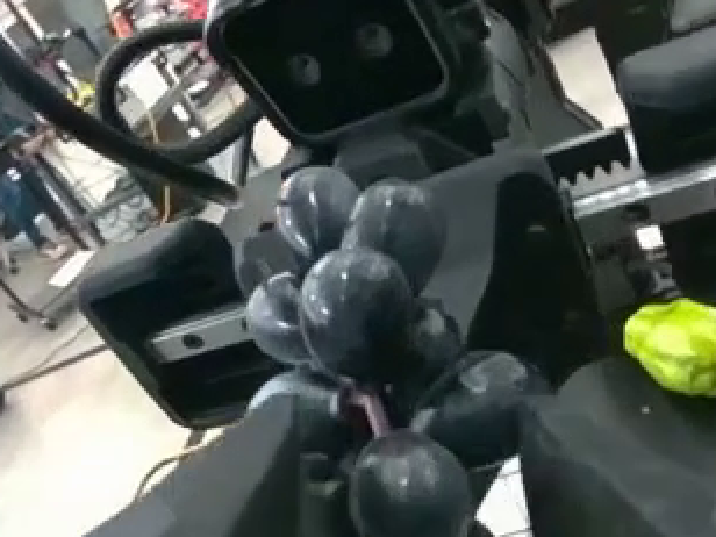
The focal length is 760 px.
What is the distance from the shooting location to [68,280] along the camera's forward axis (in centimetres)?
409.5

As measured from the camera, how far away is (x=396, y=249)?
12.5cm

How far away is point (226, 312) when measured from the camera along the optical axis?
205mm

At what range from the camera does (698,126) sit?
15.8cm

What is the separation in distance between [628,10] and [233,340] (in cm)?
79.0

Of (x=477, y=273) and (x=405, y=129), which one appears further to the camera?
(x=405, y=129)

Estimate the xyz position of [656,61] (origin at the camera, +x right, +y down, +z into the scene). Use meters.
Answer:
(0.061, -0.042, 0.155)

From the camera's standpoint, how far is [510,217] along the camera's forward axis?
15.8 centimetres

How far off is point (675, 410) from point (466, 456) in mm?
417

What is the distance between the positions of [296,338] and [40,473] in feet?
9.964

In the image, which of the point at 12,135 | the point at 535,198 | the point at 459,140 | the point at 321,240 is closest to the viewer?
the point at 321,240

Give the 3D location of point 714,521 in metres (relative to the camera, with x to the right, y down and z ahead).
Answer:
(0.032, 0.023, 0.067)

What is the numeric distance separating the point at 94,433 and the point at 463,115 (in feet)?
9.668

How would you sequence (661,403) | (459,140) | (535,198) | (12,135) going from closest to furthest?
1. (535,198)
2. (459,140)
3. (661,403)
4. (12,135)

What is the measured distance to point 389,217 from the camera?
0.124 m

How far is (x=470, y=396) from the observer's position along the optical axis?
0.120 m

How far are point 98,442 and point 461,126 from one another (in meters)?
2.865

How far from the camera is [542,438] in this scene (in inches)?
3.68

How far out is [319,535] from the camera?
115 mm

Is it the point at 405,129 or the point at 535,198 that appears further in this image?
the point at 405,129

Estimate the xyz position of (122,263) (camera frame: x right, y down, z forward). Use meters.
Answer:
(-0.063, -0.001, 0.199)

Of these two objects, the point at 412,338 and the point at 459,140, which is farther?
the point at 459,140

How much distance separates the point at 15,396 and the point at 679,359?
3680 mm
